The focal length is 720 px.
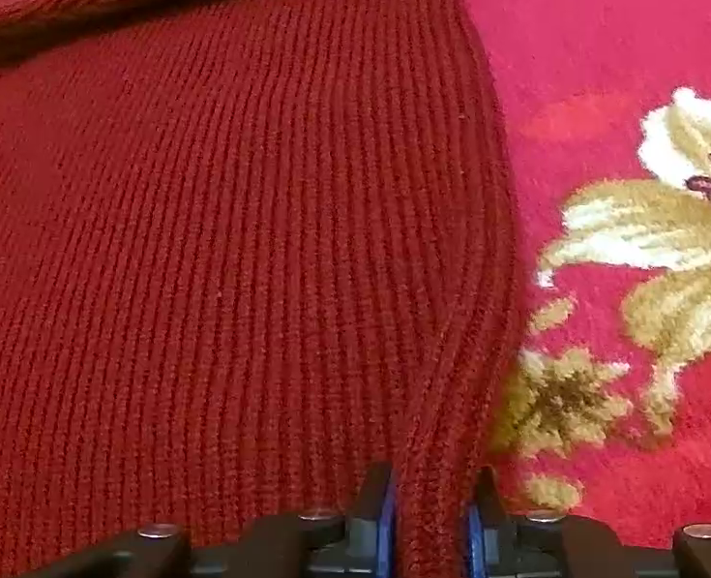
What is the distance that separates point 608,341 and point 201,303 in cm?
12.0

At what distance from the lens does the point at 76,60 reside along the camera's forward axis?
0.351 metres

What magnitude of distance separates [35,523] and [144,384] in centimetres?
5.0

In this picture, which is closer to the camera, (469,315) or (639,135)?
(469,315)

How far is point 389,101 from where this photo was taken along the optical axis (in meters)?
0.256

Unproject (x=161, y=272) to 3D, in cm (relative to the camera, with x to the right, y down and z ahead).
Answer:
(-6.4, -0.6, 23.3)

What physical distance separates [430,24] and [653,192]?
0.119 meters

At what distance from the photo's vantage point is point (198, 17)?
1.112 ft

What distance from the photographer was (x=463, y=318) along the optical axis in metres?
0.173

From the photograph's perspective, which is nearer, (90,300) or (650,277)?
(650,277)

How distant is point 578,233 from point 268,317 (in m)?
0.095

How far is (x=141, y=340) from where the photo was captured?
21.5 cm

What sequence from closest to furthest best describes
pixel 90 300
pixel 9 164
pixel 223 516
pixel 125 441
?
pixel 223 516 → pixel 125 441 → pixel 90 300 → pixel 9 164

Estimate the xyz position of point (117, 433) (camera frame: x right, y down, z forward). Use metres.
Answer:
(-0.063, 0.037, 0.181)

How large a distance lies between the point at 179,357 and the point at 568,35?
19.7cm

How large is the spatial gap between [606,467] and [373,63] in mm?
178

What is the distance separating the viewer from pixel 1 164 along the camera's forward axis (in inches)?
12.28

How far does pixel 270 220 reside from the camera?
0.234 meters

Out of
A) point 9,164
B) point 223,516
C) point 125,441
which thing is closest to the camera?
point 223,516

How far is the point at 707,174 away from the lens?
0.212 meters

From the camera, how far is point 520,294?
18.8 cm

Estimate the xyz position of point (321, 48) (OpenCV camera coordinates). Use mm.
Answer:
(-15, -99, 290)
